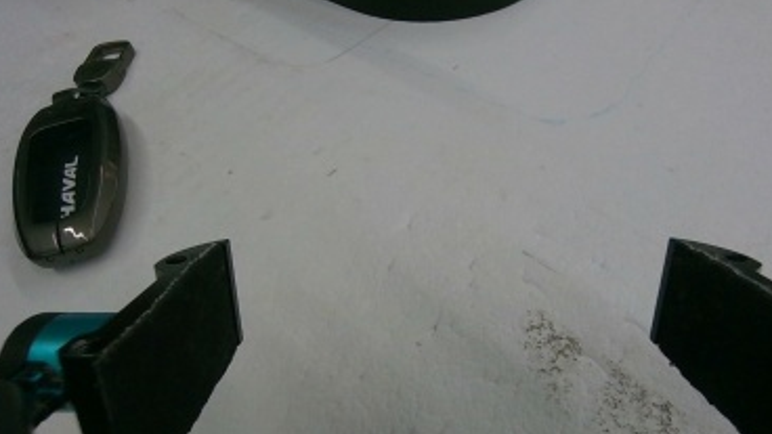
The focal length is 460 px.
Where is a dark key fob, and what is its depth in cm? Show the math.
Pixel: (70, 166)
Endpoints: (17, 149), (124, 156)
Size in pixels = sqrt((124 - 17)^2 + (156 - 149)^2) = 107 px
True size ≈ 4.1 cm
Distance = focal length * true size / size in pixels = 460 * 4.1 / 107 = 17.6 cm
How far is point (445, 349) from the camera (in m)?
0.143
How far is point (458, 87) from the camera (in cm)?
21.7
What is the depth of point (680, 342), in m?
0.086
